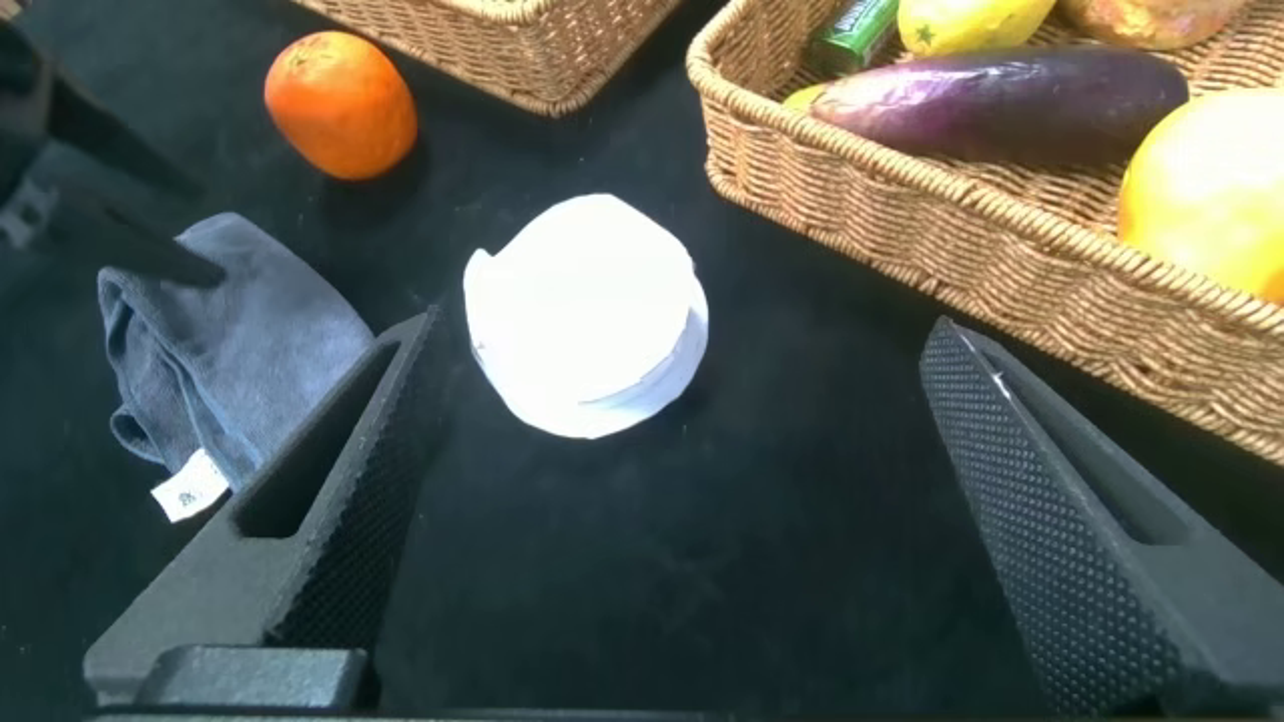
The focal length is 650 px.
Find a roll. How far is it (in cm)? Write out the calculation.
Position in the image: (582, 311)
Endpoints: (481, 372), (693, 266)
Size in the image = sqrt((693 - 481)^2 + (372 - 266)^2) = 237 px
Real size: about 9.9 cm
Distance = focal length * real size / size in the image = 650 * 9.9 / 237 = 27.2 cm
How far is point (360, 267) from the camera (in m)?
0.36
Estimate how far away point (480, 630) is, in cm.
25.8
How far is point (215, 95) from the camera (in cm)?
46.4
